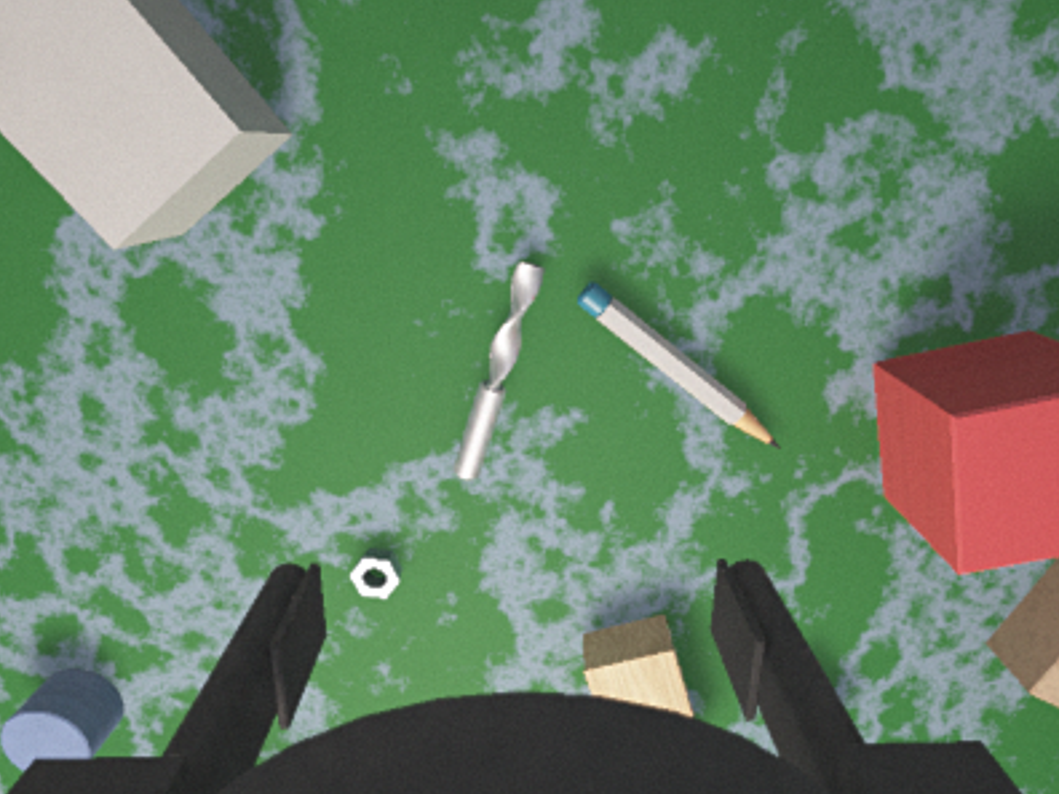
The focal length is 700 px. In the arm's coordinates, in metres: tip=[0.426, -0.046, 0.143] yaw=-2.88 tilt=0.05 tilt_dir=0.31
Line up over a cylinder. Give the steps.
Cylinder: pixel (62, 717)
Where the gripper would land: (538, 392)
Offset right in the image ≈ -0.185 m
Offset up in the image ≈ -0.132 m
Image right, in the arm's axes = (cos(yaw), sin(yaw)) = (cos(-2.88), sin(-2.88)) = (-0.966, -0.259)
Image up, in the arm's axes = (-sin(yaw), cos(yaw)) = (0.259, -0.966)
Move = offset right × image right + offset up × image up = -0.185 × (-0.966, -0.259) + (-0.132) × (0.259, -0.966) = (0.145, 0.175) m
Target = tip + move = (0.426, -0.046) + (0.145, 0.175) = (0.571, 0.129) m
Length of the move = √(0.145² + 0.175²) = 0.227 m
Lined up to begin with (within 0.02 m)? 0.227 ≥ 0.02, so no
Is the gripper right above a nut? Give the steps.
Nut: pixel (370, 581)
Where the gripper would land: (538, 392)
Offset right in the image ≈ -0.066 m
Offset up in the image ≈ -0.080 m
Image right, in the arm's axes = (cos(yaw), sin(yaw)) = (cos(-2.88), sin(-2.88)) = (-0.966, -0.259)
Image up, in the arm's axes = (-sin(yaw), cos(yaw)) = (0.259, -0.966)
Move = offset right × image right + offset up × image up = -0.066 × (-0.966, -0.259) + (-0.080) × (0.259, -0.966) = (0.043, 0.094) m
Target = tip + move = (0.426, -0.046) + (0.043, 0.094) = (0.469, 0.048) m
Length of the move = √(0.043² + 0.094²) = 0.103 m
Lined up (within 0.02 m)? 0.103 ≥ 0.02, so no
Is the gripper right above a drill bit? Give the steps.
Drill bit: pixel (498, 370)
Where the gripper would land: (538, 392)
Offset right in the image ≈ -0.014 m
Offset up in the image ≈ 0.010 m
Image right, in the arm's axes = (cos(yaw), sin(yaw)) = (cos(-2.88), sin(-2.88)) = (-0.966, -0.259)
Image up, in the arm's axes = (-sin(yaw), cos(yaw)) = (0.259, -0.966)
Move = offset right × image right + offset up × image up = -0.014 × (-0.966, -0.259) + 0.010 × (0.259, -0.966) = (0.016, -0.006) m
Target = tip + move = (0.426, -0.046) + (0.016, -0.006) = (0.442, -0.052) m
Length of the move = √(0.016² + (-0.006)²) = 0.017 m
Lined up (within 0.02 m)? 0.017 < 0.02, so yes
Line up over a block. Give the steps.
Block: pixel (635, 664)
Where the gripper would land: (538, 392)
Offset right in the image ≈ 0.038 m
Offset up in the image ≈ -0.101 m
Image right, in the arm's axes = (cos(yaw), sin(yaw)) = (cos(-2.88), sin(-2.88)) = (-0.966, -0.259)
Image up, in the arm's axes = (-sin(yaw), cos(yaw)) = (0.259, -0.966)
Move = offset right × image right + offset up × image up = 0.038 × (-0.966, -0.259) + (-0.101) × (0.259, -0.966) = (-0.063, 0.088) m
Target = tip + move = (0.426, -0.046) + (-0.063, 0.088) = (0.363, 0.042) m
Length of the move = √((-0.063)² + 0.088²) = 0.108 m
Lined up to begin with (within 0.02 m)? 0.108 ≥ 0.02, so no
